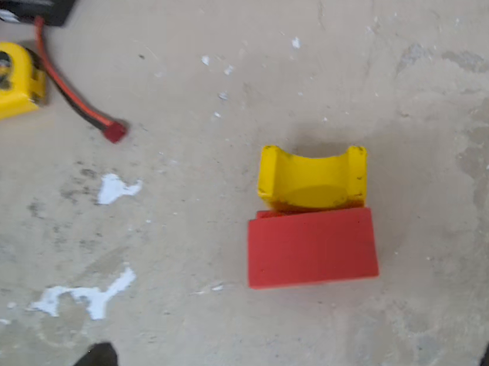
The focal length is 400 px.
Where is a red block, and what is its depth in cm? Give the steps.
Pixel: (304, 248)
Edge pixels: (248, 253), (374, 241)
Span in pixels = sqrt((374 - 248)^2 + (253 - 241)^2) = 127 px
Actual span: about 5.8 cm
Depth = focal length * actual span / span in pixels = 400 * 5.8 / 127 = 18.3 cm
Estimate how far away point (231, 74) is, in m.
0.299
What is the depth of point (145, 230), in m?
0.260
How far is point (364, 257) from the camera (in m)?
0.178
